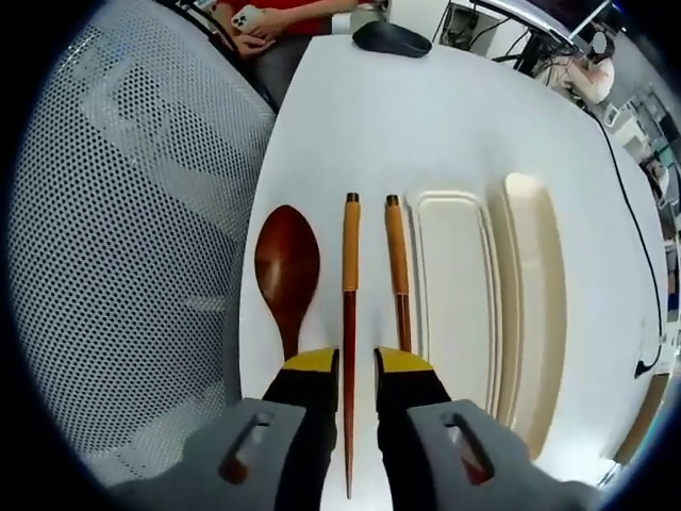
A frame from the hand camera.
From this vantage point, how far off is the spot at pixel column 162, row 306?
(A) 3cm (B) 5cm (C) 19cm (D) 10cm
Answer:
(D) 10cm
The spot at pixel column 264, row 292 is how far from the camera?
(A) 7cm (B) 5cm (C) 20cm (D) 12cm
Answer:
(D) 12cm
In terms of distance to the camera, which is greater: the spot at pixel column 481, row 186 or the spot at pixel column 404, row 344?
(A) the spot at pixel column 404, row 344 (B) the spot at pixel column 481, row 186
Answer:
(B) the spot at pixel column 481, row 186
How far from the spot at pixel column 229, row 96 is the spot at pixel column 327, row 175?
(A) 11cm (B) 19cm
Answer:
(A) 11cm
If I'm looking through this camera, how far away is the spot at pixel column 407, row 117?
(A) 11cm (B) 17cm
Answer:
(B) 17cm
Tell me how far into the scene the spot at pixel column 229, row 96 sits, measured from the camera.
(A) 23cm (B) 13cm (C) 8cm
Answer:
(B) 13cm
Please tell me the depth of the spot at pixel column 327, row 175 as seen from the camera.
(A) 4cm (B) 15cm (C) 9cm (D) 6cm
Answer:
(B) 15cm
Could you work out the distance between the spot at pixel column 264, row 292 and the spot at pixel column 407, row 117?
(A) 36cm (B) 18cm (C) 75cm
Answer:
(B) 18cm
